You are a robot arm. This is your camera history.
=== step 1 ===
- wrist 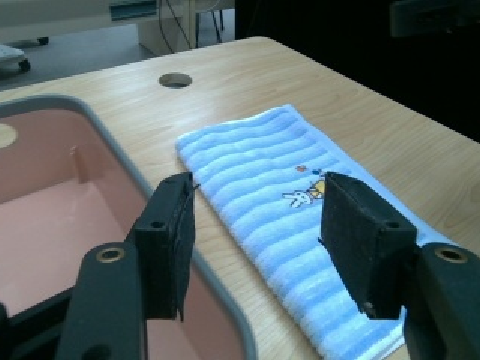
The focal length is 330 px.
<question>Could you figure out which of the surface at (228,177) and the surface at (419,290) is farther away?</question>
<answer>the surface at (228,177)</answer>
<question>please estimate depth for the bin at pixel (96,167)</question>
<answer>27.1 cm</answer>
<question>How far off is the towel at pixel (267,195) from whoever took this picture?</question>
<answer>29.7 cm</answer>
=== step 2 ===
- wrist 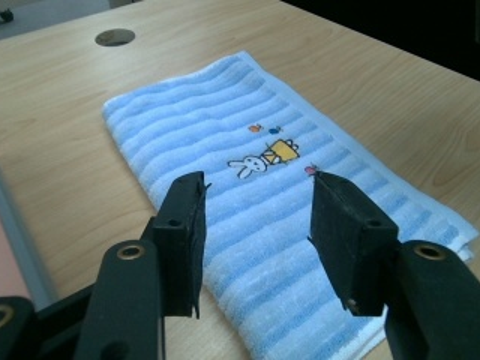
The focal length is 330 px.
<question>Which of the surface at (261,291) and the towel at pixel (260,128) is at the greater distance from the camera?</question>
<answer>the towel at pixel (260,128)</answer>
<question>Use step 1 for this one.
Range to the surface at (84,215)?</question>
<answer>27.7 cm</answer>
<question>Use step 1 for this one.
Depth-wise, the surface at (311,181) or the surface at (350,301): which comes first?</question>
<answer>the surface at (350,301)</answer>
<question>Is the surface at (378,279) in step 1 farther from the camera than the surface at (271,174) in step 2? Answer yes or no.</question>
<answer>no</answer>
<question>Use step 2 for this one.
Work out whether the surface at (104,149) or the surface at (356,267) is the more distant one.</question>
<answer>the surface at (104,149)</answer>
